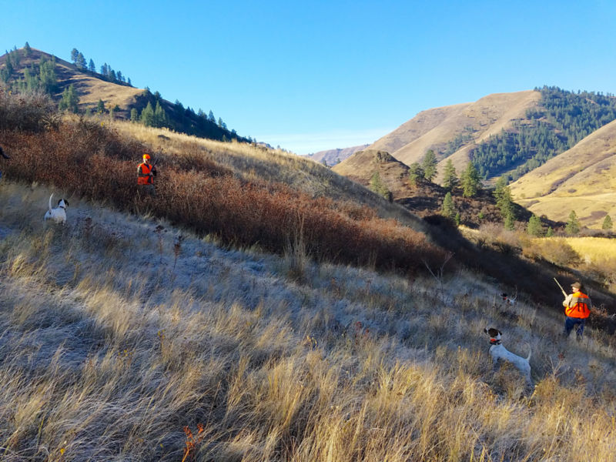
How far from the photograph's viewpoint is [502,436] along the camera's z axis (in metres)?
2.06

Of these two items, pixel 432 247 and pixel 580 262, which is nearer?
pixel 432 247

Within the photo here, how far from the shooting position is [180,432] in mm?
1560

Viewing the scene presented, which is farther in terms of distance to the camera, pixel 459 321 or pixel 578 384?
pixel 459 321

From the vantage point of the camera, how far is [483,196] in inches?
2124

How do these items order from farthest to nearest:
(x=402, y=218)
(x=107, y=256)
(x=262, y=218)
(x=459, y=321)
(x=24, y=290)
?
(x=402, y=218), (x=262, y=218), (x=459, y=321), (x=107, y=256), (x=24, y=290)

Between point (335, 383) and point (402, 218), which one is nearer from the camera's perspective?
point (335, 383)

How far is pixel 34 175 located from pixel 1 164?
56 centimetres

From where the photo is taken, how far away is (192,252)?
5371mm

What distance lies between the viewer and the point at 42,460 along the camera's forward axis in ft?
3.99

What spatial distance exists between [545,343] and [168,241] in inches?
297

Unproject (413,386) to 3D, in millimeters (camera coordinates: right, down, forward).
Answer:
(855, 1253, 2445)

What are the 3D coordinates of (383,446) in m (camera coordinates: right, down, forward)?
(0.42, 1.20, 1.69)

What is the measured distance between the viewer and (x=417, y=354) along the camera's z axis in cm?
347

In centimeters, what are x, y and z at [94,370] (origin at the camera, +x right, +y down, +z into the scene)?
(-121, 79, 172)

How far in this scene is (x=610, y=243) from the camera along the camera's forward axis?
1313 inches

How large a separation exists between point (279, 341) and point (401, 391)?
3.52ft

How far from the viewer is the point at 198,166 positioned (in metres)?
11.9

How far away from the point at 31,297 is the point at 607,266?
4050 cm

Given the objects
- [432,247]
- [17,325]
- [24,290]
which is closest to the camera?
[17,325]

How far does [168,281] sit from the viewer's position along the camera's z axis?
386 cm

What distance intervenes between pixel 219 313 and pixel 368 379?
151cm

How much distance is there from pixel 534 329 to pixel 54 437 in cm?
847
